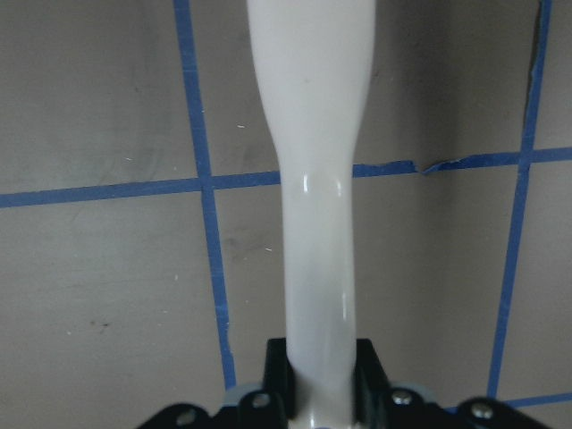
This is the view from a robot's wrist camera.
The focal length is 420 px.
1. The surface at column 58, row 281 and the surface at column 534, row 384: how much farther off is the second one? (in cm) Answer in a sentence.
Seen from the camera, the surface at column 534, row 384 lies further off than the surface at column 58, row 281 by about 7.2 cm.
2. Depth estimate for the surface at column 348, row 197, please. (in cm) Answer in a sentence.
The scene depth at the surface at column 348, row 197 is 13.2 cm.
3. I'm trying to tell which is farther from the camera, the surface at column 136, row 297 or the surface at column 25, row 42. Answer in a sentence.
For the surface at column 136, row 297 versus the surface at column 25, row 42, the deeper object is the surface at column 136, row 297.
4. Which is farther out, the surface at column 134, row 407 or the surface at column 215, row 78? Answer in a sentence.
Between the surface at column 134, row 407 and the surface at column 215, row 78, the object deeper in the scene is the surface at column 134, row 407.
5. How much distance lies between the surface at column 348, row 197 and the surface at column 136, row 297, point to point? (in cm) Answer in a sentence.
A straight line from the surface at column 348, row 197 to the surface at column 136, row 297 would be 24.6 cm long.
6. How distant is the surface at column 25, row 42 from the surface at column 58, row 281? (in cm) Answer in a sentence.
A straight line from the surface at column 58, row 281 to the surface at column 25, row 42 would be 16.9 cm long.
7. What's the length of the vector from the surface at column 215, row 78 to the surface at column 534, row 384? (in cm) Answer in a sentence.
From the surface at column 215, row 78 to the surface at column 534, row 384 it is 39.1 cm.
